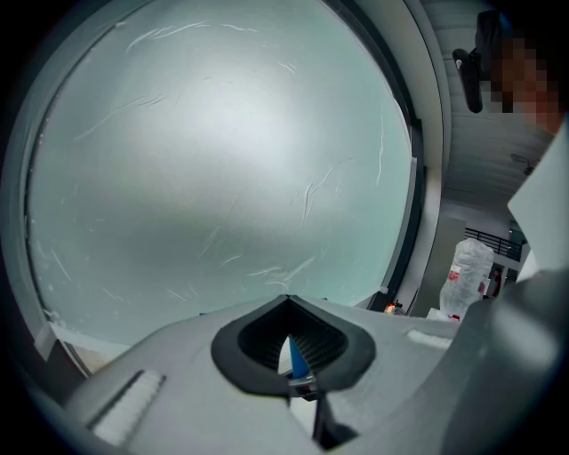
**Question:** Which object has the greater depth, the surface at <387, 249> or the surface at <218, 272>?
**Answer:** The surface at <387, 249>

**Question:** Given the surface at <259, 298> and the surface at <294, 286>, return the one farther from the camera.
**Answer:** The surface at <294, 286>

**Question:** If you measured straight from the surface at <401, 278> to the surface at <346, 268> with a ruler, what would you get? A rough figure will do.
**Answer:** Approx. 1812 mm

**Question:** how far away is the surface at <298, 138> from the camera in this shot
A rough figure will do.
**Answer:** Approx. 206 mm

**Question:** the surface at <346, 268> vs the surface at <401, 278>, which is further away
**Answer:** The surface at <401, 278>

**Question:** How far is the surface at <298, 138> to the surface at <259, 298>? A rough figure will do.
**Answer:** Approx. 300 mm

